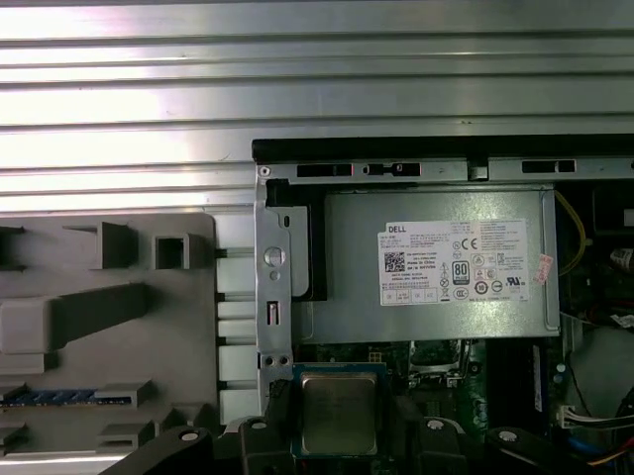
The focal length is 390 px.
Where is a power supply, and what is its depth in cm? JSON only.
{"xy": [436, 261], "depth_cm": 20.1}
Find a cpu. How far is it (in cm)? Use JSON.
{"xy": [337, 412], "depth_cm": 15.1}
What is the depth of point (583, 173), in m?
0.194
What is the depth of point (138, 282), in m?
0.348
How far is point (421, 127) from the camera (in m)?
0.362
